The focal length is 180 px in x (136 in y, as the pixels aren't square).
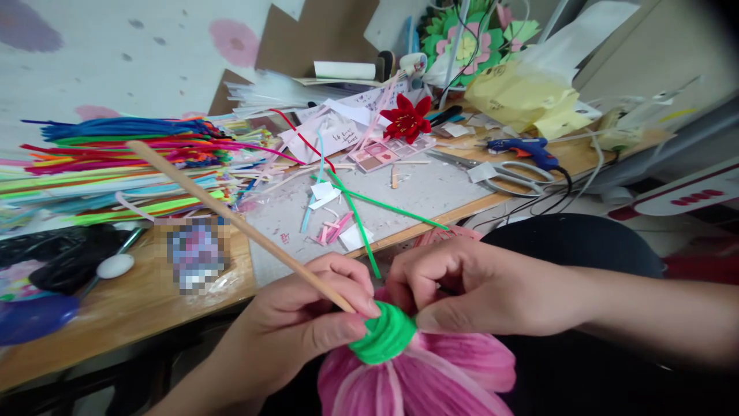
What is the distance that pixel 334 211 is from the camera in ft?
1.084

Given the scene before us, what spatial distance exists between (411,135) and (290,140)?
273mm

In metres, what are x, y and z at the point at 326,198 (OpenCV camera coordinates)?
(-0.082, -0.019, 0.351)

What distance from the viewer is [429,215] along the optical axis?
0.303 metres

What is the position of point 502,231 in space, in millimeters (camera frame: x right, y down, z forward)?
(229, 59, 310)

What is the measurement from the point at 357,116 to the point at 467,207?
0.399m

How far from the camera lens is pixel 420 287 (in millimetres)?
115

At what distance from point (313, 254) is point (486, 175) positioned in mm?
349

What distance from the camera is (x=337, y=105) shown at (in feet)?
1.484

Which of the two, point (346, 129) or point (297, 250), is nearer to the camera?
point (297, 250)

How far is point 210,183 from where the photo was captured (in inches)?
12.63

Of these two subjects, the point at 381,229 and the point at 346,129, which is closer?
the point at 381,229

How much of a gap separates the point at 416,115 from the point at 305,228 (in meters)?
0.394

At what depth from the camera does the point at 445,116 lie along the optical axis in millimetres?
490

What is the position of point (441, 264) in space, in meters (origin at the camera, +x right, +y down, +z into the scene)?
(0.045, 0.049, 0.112)

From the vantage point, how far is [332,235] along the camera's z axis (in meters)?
0.295

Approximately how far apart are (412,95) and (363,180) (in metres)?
0.391

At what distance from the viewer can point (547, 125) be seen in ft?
1.200

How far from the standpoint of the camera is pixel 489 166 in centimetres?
32.9

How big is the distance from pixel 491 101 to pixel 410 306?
54.3 cm
